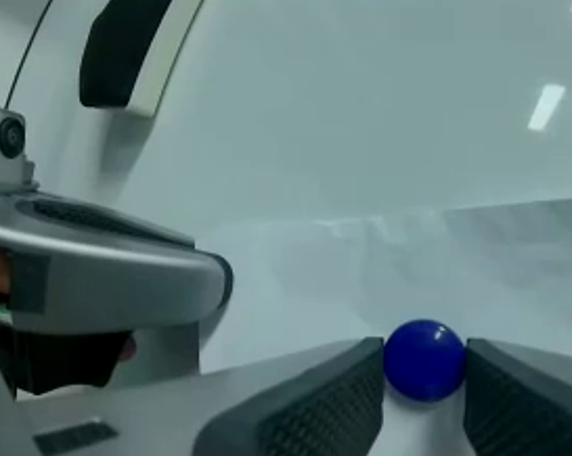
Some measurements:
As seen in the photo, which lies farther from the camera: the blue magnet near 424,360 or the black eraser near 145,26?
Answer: black eraser
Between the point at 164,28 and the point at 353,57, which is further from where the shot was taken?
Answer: point at 164,28
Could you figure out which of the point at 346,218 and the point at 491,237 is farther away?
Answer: point at 346,218
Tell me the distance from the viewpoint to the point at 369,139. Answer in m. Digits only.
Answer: 0.122
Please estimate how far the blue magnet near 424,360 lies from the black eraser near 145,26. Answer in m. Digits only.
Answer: 0.226
